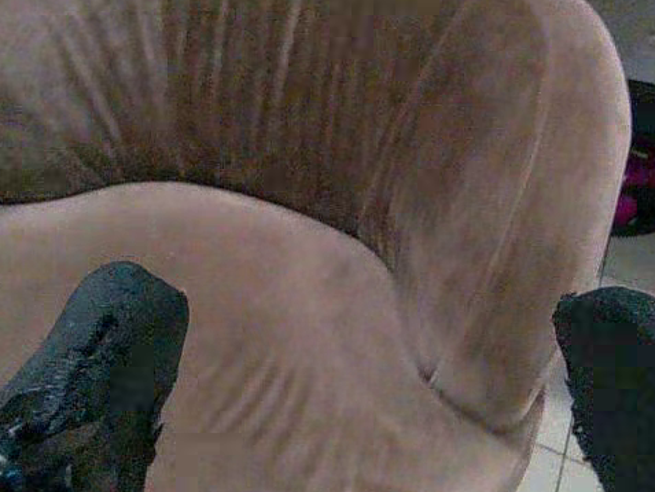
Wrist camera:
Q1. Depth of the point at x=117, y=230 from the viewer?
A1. Looks like 69.2 cm.

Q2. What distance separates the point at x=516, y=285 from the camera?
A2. That's 43.2 cm.

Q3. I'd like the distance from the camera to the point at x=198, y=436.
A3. Close to 46.1 cm.

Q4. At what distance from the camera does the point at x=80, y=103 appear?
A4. Its depth is about 75.5 cm.

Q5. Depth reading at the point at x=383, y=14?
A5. 64.5 cm from the camera.

